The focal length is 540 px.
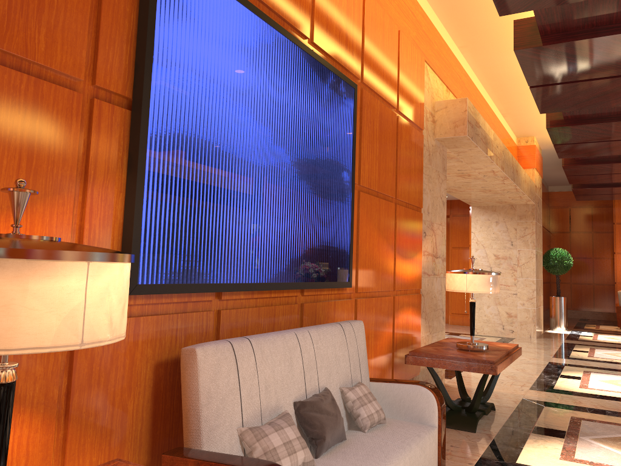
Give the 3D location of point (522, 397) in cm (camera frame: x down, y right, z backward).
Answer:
(193, 219, -556)

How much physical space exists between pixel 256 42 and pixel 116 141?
106 centimetres

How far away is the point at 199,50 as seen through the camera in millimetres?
2380

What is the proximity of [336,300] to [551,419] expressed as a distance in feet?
8.34

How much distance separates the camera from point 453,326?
1268cm

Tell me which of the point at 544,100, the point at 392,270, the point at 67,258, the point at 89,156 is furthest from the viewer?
the point at 544,100

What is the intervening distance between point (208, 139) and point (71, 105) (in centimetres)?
67

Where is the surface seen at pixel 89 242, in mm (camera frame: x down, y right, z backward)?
(110, -789, -1919)

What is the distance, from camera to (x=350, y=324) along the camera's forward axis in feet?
10.7

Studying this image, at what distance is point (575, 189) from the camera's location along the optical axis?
40.6 feet

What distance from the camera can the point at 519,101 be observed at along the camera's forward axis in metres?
9.09

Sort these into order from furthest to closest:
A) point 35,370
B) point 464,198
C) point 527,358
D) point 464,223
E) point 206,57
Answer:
point 464,223 → point 464,198 → point 527,358 → point 206,57 → point 35,370

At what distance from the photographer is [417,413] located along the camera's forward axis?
10.5 feet

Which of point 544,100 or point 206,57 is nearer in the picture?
point 206,57

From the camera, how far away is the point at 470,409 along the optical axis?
14.6 ft

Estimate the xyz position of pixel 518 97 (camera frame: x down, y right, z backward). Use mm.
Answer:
(-1880, 3452, -8905)

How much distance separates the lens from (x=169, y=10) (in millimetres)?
2222

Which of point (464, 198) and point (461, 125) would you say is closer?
point (461, 125)

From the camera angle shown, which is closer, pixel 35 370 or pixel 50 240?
pixel 50 240

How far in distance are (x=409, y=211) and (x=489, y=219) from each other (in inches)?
282

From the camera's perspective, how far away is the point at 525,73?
214 inches

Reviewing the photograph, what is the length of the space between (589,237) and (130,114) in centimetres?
1743

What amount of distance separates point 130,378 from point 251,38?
1710 millimetres
